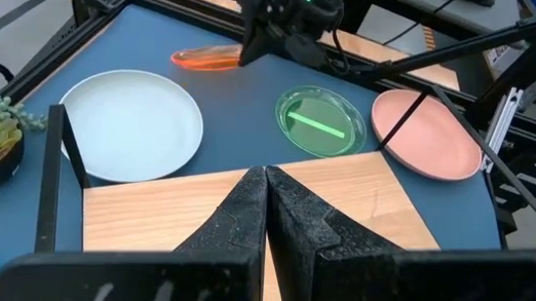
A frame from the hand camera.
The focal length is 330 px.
Prompt: Which direction, right or left, would a robot push the salmon pink plate at 433,146 to get it to the cream plate at 135,114?
[A] left [B] right
Response: [A] left

Prompt: in the frame, does the salmon pink plate at 433,146 sit left or right of the translucent orange plate at 214,58?
[A] right [B] left
Response: [A] right

Prompt: Check this for me: is the green plate at 319,119 wider than 200 mm?
[A] No [B] Yes
Response: [A] No

Prompt: Camera directions only: what left/right, up/down and forward/back move takes the translucent orange plate at 214,58 to the green plate at 319,119?
[A] left: 183 mm, up: 112 mm and back: 37 mm [B] left: 183 mm, down: 112 mm and back: 37 mm [C] right: 183 mm, down: 112 mm and back: 37 mm [D] right: 183 mm, up: 112 mm and back: 37 mm
Response: [C] right: 183 mm, down: 112 mm and back: 37 mm

